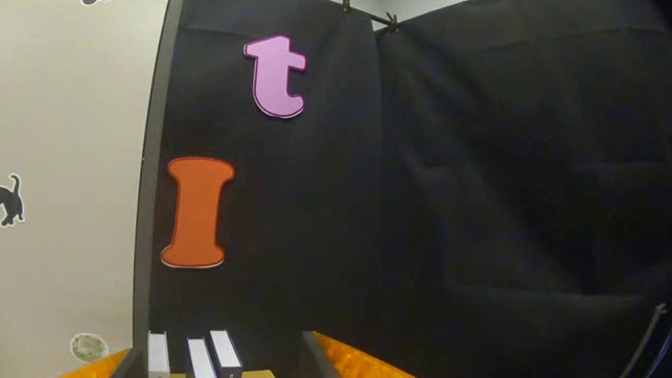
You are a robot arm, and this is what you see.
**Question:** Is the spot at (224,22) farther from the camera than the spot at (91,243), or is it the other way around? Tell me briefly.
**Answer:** The spot at (224,22).

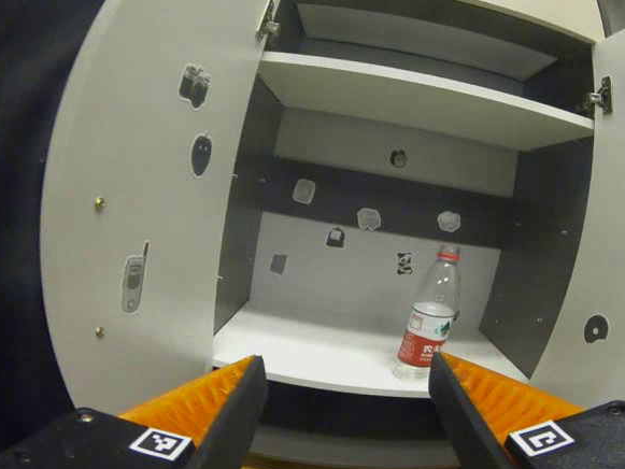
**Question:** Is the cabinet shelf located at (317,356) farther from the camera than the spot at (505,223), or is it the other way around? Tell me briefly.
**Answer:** The spot at (505,223).

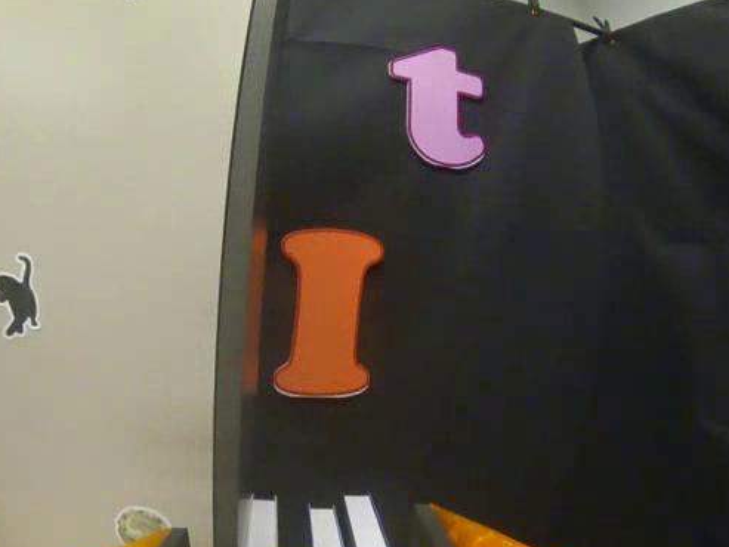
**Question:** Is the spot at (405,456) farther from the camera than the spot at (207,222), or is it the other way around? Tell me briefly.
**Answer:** The spot at (405,456).

